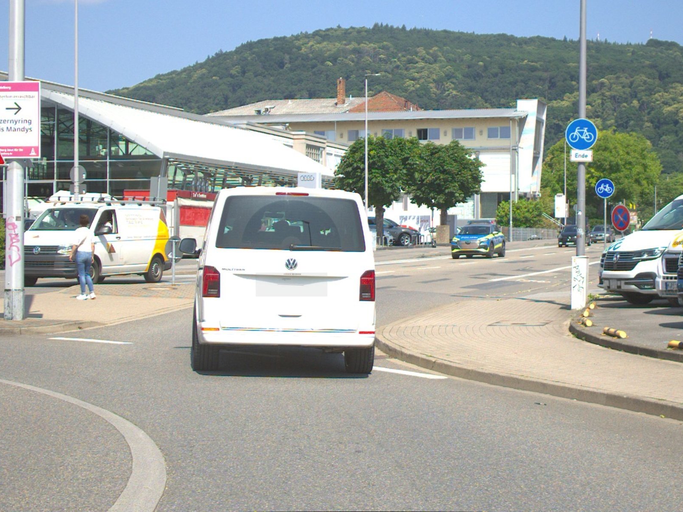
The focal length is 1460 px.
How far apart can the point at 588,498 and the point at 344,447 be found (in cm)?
228

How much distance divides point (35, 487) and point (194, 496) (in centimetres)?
86

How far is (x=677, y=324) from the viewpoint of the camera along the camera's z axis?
784 inches

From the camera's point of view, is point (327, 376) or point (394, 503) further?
point (327, 376)

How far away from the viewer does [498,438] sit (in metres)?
10.9

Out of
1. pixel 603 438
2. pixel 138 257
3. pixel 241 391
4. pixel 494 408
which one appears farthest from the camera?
pixel 138 257

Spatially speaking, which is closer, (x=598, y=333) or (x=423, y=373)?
(x=423, y=373)

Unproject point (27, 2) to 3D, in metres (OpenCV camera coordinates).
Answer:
(-4.89, -3.92, 22.81)

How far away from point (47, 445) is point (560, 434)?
154 inches

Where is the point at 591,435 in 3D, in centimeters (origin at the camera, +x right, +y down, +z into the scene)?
(190, 136, 1110)

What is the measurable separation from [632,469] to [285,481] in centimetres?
237

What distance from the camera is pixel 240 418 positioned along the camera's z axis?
11.5m

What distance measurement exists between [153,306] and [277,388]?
1344cm

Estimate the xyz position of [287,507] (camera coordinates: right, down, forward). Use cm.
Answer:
(-29, 135, 788)

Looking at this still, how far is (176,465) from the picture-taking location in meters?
9.08

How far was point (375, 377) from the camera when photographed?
1506cm

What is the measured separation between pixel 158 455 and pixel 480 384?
6.37 metres

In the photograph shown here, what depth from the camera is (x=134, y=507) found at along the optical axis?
7.51m

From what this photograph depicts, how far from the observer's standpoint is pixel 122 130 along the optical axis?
242 feet

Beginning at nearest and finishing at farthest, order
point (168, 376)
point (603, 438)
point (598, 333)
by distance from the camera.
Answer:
point (603, 438)
point (168, 376)
point (598, 333)

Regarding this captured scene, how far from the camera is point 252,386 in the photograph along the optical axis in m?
14.2

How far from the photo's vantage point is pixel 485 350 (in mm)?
17670
